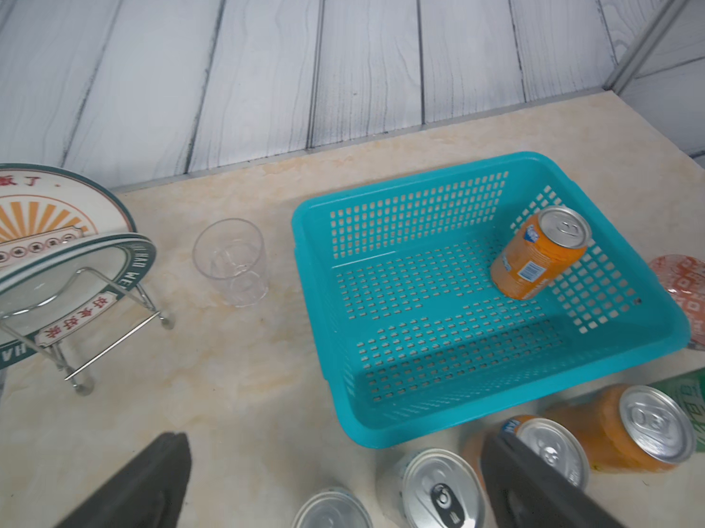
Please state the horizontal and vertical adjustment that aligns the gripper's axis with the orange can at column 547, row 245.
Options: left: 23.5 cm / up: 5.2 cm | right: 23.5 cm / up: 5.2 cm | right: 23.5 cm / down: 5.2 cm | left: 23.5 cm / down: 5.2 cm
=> right: 23.5 cm / down: 5.2 cm
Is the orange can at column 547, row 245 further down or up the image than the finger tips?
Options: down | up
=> up
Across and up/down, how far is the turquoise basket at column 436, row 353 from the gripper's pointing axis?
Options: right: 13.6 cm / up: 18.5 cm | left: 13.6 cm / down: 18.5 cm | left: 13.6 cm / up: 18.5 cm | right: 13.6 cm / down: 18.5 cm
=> right: 13.6 cm / down: 18.5 cm
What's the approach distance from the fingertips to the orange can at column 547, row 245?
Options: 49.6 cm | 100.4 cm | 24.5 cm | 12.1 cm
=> 24.5 cm
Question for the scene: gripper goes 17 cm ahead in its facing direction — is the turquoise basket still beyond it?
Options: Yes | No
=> Yes
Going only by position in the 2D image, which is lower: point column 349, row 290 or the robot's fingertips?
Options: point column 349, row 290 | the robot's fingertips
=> the robot's fingertips
